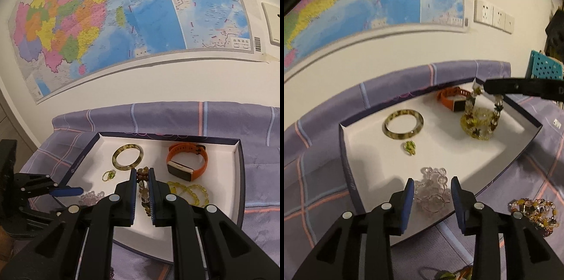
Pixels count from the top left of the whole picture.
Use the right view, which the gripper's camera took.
The range from the camera to the point at (521,92) is 99 mm.
The depth of the point at (489,150) minus the depth of the point at (348,174) comes out to 42 mm.
Between the point at (407,178) and the point at (521,92), the distance is 157 mm.
The point at (328,89) appears at a camera distance of 207 mm.
The distance between the lens and the point at (491,56) is 373 mm.
Along the camera's viewing axis, the point at (407,178) is 150 mm out.
